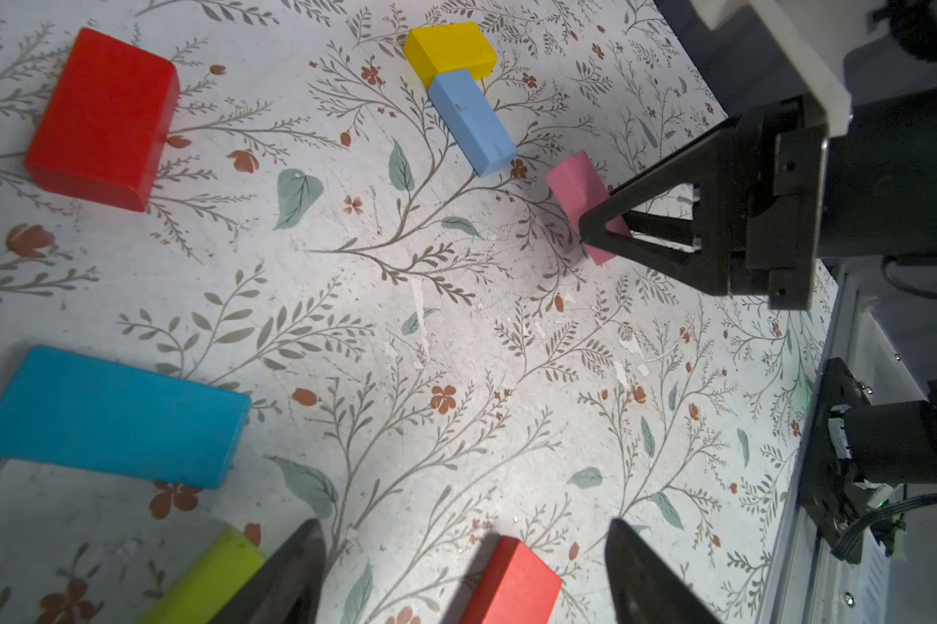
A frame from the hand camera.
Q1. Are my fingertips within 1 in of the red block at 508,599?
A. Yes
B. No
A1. B. No

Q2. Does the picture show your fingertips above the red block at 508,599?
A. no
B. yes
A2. B. yes

